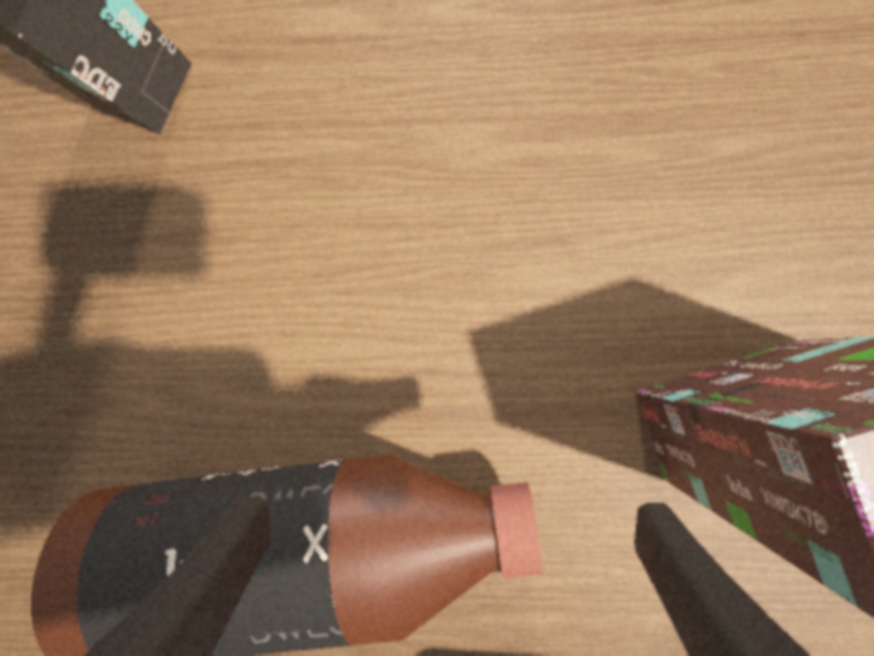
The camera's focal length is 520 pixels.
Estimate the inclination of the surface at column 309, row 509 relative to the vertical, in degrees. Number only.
48
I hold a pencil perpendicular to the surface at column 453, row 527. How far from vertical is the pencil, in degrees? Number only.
38
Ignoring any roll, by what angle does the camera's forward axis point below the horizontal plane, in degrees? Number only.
85
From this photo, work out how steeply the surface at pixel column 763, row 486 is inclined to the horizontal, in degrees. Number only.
90
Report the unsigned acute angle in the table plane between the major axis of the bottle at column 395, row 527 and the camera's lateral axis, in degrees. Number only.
7
